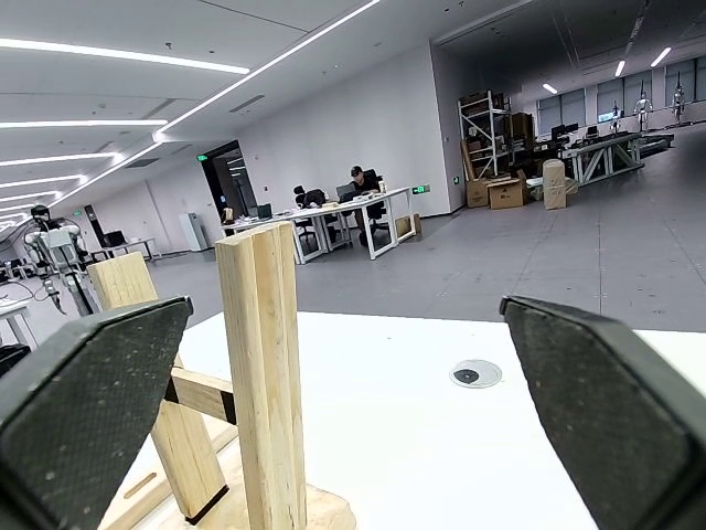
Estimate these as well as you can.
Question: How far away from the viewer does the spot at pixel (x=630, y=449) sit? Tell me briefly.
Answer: Approximately 0.06 m.

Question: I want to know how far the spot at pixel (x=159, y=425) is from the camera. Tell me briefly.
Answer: Approximately 0.27 m.

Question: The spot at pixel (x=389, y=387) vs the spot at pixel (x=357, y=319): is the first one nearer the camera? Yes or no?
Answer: Yes

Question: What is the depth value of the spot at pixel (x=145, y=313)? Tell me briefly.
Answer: The camera is 0.08 m from the spot at pixel (x=145, y=313).

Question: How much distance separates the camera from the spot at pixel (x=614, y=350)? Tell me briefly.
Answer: The depth is 0.06 m.

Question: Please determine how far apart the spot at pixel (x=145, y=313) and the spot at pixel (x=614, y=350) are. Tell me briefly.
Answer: I get 0.10 m.

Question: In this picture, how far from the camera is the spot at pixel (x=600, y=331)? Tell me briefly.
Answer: 0.07 m from the camera.

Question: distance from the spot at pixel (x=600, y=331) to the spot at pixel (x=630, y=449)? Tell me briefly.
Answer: About 0.02 m.

